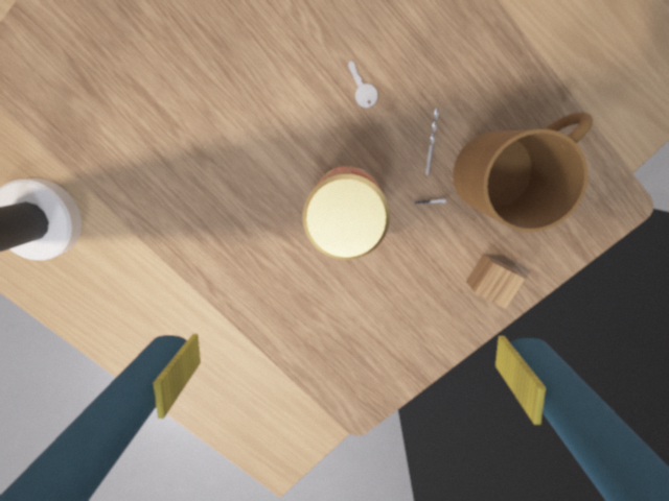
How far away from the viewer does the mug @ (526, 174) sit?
Somewhere near 0.437 metres.
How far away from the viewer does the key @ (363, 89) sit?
Somewhere near 0.422 metres.
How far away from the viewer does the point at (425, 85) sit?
Somewhere near 0.422 metres.
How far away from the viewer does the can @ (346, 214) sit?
Somewhere near 0.348 metres.
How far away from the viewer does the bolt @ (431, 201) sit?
Somewhere near 0.447 metres.
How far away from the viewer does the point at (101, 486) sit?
Somewhere near 1.557 metres.
